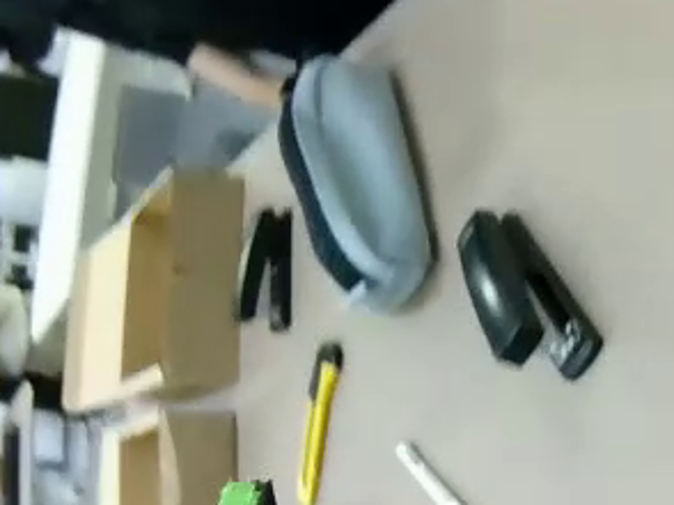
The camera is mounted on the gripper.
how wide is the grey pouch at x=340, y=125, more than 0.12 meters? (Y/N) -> N.
